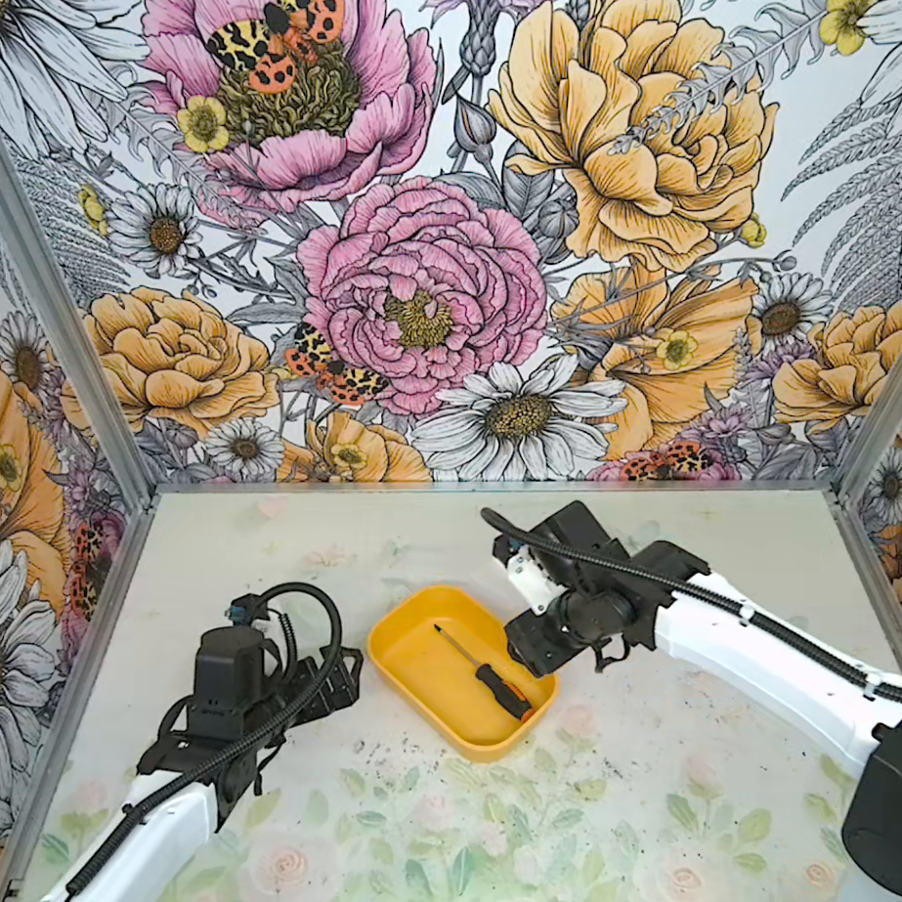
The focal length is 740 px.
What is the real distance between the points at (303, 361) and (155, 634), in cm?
44.9
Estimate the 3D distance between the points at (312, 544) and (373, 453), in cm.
19.0
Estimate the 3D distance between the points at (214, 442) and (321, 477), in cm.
18.1
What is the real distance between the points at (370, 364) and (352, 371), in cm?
3.2
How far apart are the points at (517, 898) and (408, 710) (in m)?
0.26
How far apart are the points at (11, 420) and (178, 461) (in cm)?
32.4
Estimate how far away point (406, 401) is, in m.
1.15
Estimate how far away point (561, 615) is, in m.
0.73
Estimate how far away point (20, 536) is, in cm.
94.4
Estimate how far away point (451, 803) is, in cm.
89.8
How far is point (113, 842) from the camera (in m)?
0.52
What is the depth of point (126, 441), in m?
1.18
